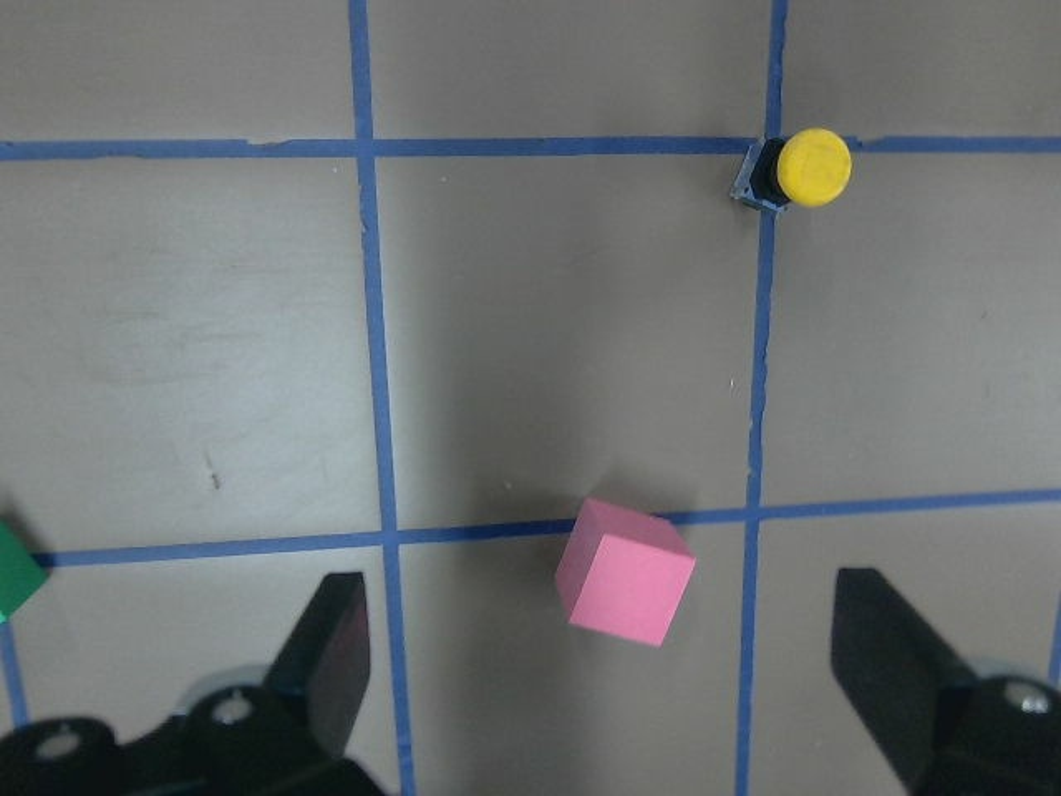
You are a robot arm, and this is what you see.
**In the wrist camera image, does the pink cube located at (627, 564) need to be moved right or left to be at the green cube located at (20, 572)?
[A] right
[B] left**
B

**Does the pink cube located at (627, 564) span more than 200 millimeters in width?
[A] No
[B] Yes**
A

